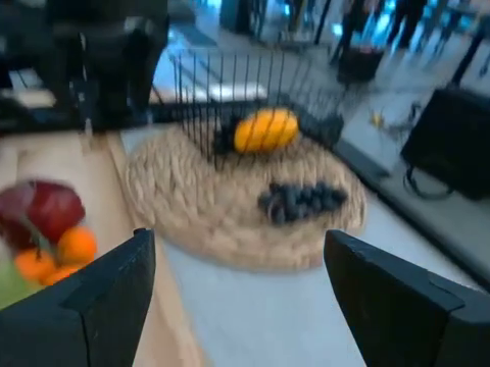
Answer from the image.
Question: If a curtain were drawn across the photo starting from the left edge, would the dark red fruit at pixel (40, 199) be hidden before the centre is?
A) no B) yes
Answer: B) yes

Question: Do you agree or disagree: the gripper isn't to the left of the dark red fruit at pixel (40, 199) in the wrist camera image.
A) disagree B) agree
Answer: B) agree

